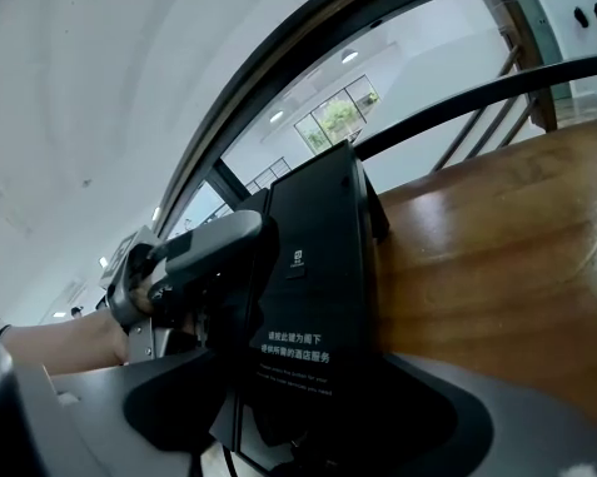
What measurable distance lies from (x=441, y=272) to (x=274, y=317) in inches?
5.65

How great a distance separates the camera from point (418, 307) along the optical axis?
0.430ft

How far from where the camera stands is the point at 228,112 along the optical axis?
33.0cm

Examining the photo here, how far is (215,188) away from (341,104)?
20.642 feet

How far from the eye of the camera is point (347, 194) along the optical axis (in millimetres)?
115

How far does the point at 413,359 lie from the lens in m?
0.070

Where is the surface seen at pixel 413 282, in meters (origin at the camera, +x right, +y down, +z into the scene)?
(0.104, 0.038, 0.152)

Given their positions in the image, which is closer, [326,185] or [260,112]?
[326,185]

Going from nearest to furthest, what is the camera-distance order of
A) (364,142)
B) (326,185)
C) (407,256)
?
(326,185) < (407,256) < (364,142)

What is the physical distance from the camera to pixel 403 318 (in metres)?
0.134

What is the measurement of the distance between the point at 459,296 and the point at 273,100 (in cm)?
39.8

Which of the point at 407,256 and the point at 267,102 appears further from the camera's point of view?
the point at 267,102

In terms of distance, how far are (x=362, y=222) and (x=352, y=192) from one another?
0.022 metres

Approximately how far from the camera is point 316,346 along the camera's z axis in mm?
87

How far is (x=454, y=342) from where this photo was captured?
91mm

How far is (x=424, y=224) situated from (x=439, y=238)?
32 mm

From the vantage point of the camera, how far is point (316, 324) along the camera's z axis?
91mm

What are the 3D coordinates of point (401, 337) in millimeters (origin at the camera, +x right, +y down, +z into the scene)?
(80, 75, 123)

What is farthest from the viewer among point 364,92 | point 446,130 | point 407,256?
point 364,92

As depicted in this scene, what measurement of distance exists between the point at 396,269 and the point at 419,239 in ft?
0.147

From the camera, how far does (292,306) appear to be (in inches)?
3.96

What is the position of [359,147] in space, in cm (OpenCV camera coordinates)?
(10.2, -15.7, 30.3)

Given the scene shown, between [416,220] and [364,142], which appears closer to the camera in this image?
[416,220]
